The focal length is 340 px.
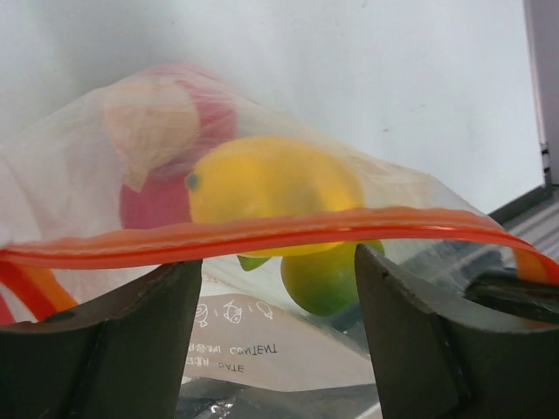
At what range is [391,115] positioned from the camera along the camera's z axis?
1.284ft

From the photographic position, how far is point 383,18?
1.221 feet

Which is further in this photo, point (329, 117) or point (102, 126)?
point (329, 117)

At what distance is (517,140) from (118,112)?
0.519 metres

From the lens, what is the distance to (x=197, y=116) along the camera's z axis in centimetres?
30.5

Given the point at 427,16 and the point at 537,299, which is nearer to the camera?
the point at 537,299

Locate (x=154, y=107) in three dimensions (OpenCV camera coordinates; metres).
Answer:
(-0.109, -0.083, 0.290)

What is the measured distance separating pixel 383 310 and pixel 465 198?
41.0 cm

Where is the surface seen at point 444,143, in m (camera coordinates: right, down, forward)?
(0.204, -0.078, 0.429)

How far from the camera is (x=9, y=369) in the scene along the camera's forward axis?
4.9 cm

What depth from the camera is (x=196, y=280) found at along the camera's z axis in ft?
0.459

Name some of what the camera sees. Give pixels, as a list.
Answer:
- red zip strip [262, 232]
- food [272, 188]

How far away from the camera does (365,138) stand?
38.1 centimetres

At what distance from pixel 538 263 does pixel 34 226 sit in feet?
1.050

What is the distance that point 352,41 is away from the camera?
0.360m

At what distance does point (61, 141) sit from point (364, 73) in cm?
29.7

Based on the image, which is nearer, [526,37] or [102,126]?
[102,126]

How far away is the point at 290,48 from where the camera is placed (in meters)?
0.334
